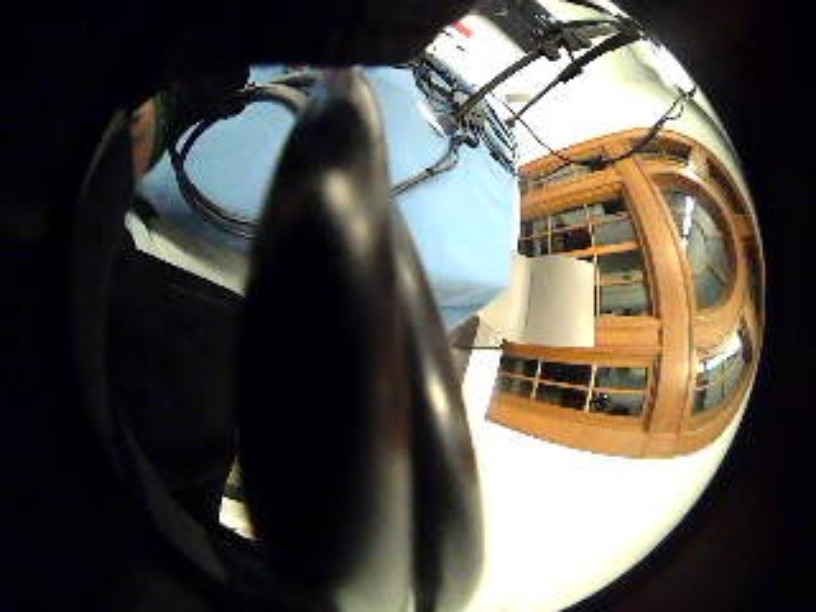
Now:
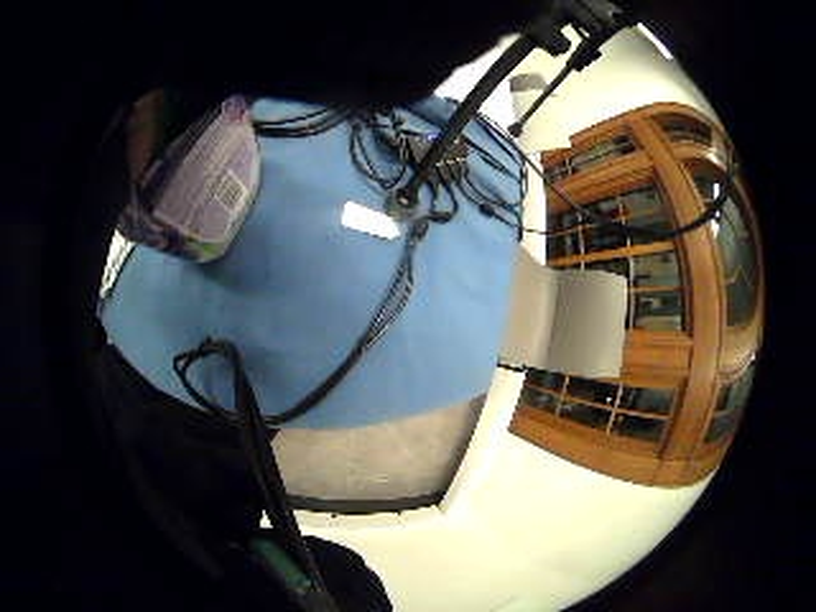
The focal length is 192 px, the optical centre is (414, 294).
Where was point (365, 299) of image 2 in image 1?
[429, 155]
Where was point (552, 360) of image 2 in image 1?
[529, 335]
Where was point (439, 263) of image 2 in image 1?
[471, 165]
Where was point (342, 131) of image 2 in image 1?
[410, 73]
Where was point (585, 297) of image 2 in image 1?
[557, 278]
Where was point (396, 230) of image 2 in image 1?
[444, 133]
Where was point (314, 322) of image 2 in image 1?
[392, 149]
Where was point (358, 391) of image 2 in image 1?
[418, 219]
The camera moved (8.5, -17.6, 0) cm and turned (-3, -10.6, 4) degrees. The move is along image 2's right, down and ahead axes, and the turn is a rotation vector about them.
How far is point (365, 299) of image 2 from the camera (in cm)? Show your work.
Same point in image 1: (429, 155)
Lens distortion: too large to triangulate
Estimated depth ≈ 17.6 cm
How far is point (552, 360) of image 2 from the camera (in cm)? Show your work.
Same point in image 1: (529, 335)
Lens distortion: too large to triangulate
Estimated depth ≈ 68.1 cm
